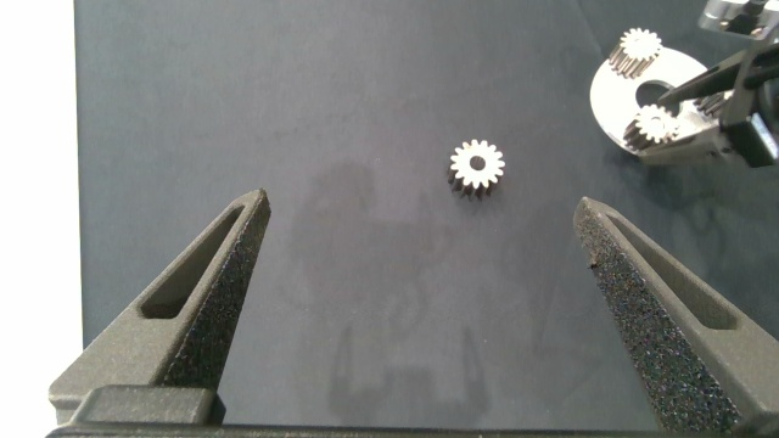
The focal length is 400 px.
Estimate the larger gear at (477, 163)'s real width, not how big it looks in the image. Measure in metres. I'd say 0.048 metres.
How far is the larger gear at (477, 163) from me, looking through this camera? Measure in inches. Maybe 15.2 inches.
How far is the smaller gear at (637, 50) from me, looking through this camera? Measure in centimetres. Approximately 41.0 centimetres.
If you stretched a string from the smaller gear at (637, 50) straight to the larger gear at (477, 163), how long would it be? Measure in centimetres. Somewhere around 21.4 centimetres.
